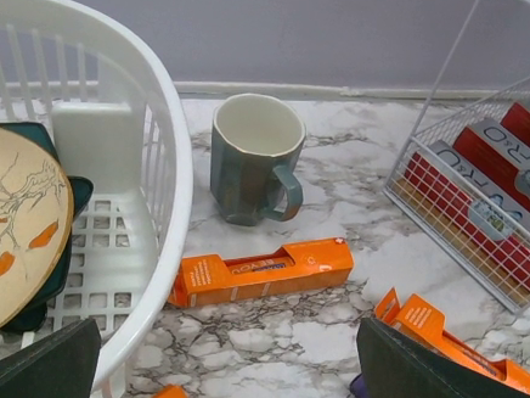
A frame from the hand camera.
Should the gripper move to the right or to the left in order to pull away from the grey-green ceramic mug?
left
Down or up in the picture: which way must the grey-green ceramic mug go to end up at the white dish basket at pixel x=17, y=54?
up
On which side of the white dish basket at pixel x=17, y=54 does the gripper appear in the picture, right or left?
right
